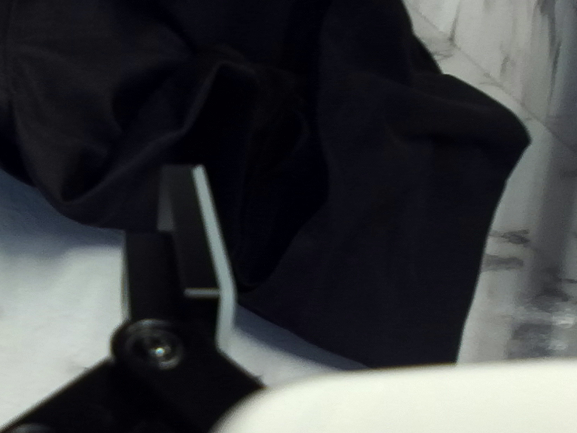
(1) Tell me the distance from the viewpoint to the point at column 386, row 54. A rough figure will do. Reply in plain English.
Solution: In camera coordinates, the point at column 386, row 54 has a depth of 18 inches.
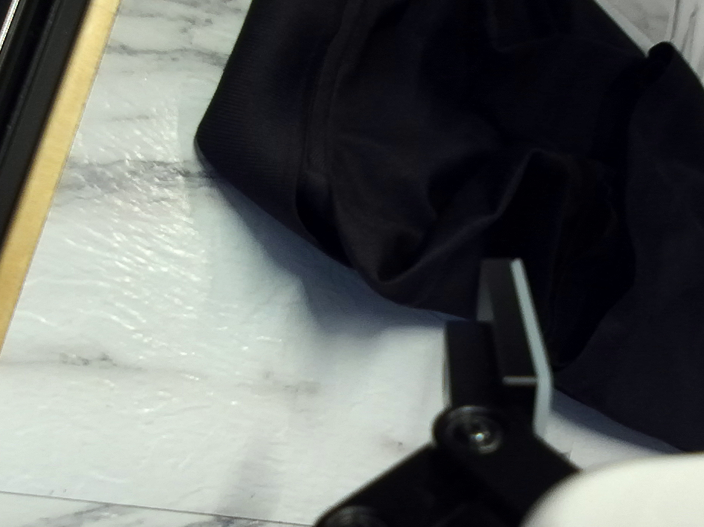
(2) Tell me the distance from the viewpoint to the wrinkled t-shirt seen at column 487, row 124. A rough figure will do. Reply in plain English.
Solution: In camera coordinates, the wrinkled t-shirt seen at column 487, row 124 has a depth of 14 inches.
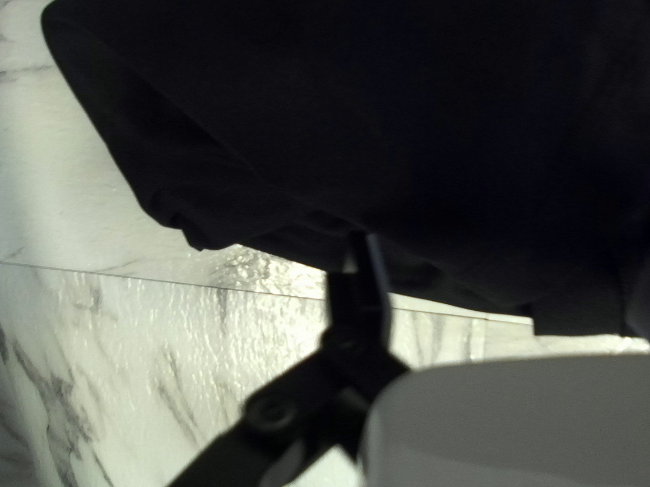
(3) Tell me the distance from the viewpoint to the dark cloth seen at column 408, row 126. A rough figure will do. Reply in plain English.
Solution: In camera coordinates, the dark cloth seen at column 408, row 126 has a depth of 5 inches.
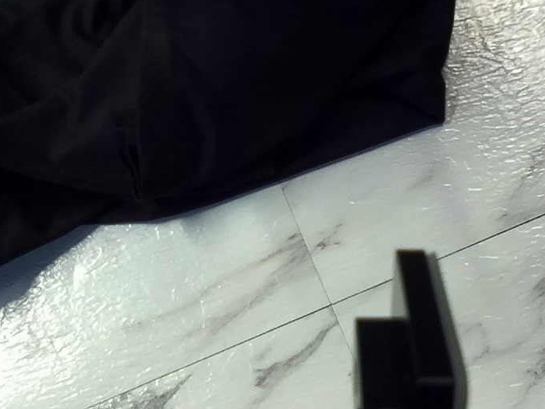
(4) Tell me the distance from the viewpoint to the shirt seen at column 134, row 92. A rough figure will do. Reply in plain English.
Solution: In camera coordinates, the shirt seen at column 134, row 92 has a depth of 23 inches.
